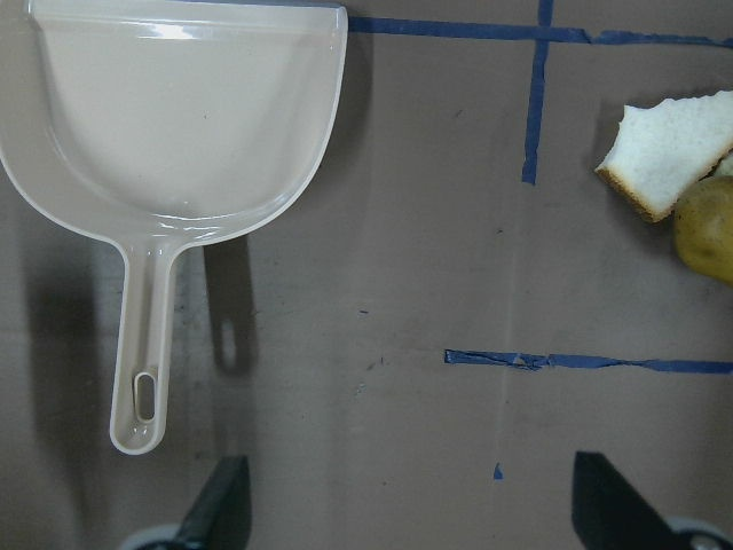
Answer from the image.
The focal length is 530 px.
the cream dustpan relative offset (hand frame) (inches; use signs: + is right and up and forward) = -6.2, +5.7, +9.3
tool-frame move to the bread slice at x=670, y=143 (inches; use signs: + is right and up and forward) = +7.9, +5.2, +8.9
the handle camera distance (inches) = 13.0
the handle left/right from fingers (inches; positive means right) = -6.0
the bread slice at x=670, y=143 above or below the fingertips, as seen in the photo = above
